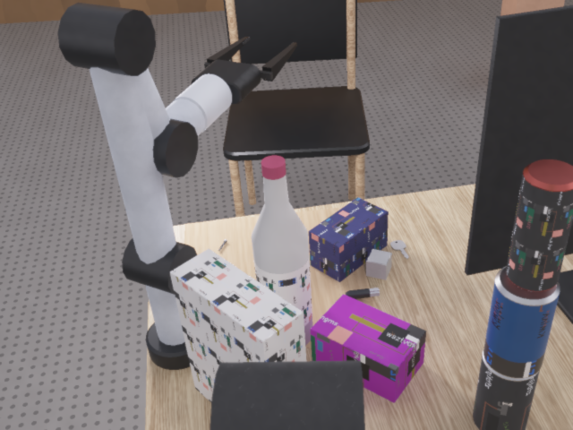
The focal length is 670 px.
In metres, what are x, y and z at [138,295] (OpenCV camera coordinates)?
(-0.483, 0.261, 2.182)

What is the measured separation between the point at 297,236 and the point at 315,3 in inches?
55.88

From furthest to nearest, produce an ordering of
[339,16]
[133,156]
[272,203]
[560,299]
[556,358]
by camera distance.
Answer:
[339,16]
[560,299]
[556,358]
[272,203]
[133,156]

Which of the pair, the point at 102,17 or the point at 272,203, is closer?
the point at 102,17

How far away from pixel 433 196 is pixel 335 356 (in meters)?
0.468

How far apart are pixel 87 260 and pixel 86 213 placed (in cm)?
29.2

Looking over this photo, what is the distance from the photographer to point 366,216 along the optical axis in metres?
1.104

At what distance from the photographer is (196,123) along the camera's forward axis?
0.842 metres

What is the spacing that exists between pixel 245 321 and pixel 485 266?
351 mm

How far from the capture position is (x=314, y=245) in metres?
1.089

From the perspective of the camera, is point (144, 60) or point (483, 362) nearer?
point (144, 60)

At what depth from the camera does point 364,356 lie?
0.876 metres

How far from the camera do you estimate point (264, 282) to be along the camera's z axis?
90.7cm

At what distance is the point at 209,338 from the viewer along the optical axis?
0.809 m

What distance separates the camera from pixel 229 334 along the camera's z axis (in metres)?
0.759

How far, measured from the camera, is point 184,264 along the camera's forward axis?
32.02 inches

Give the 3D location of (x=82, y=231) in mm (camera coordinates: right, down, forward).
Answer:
(-756, 61, 2484)
